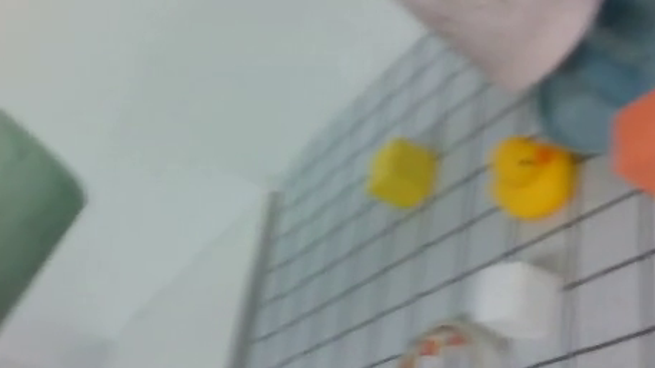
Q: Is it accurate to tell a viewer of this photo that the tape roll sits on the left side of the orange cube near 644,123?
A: yes
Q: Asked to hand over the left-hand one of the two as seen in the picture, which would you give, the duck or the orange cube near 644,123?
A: the duck
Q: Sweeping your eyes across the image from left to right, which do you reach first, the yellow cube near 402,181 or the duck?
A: the yellow cube
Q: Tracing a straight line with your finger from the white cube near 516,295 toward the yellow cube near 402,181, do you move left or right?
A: left
